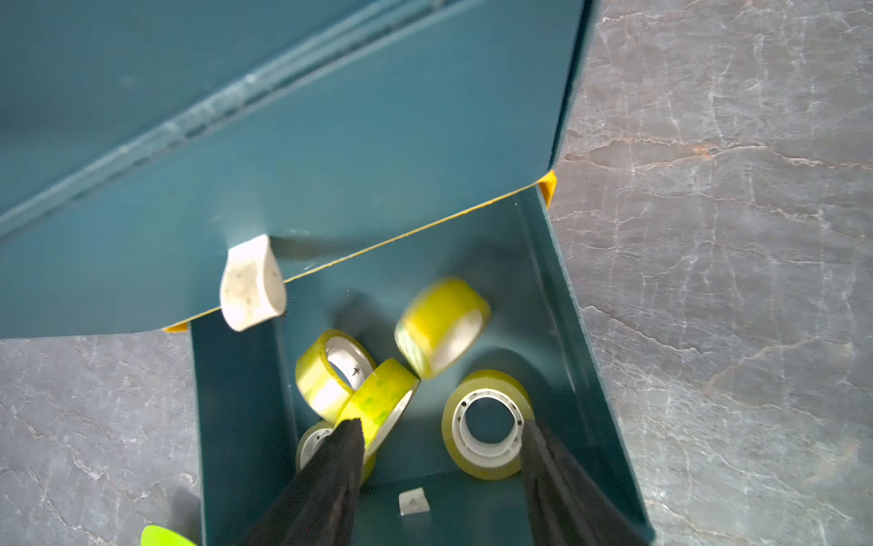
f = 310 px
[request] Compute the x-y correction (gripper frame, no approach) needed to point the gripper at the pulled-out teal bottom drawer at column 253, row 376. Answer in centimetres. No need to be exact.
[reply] left by 11 centimetres; down by 5 centimetres
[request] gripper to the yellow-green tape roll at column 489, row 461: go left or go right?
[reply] right
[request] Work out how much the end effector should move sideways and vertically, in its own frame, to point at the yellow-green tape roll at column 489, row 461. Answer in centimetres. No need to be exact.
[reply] right by 3 centimetres; down by 7 centimetres
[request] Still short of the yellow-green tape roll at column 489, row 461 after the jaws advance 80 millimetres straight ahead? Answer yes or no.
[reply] no
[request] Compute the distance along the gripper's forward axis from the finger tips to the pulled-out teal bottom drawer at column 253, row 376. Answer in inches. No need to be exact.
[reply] 3 inches
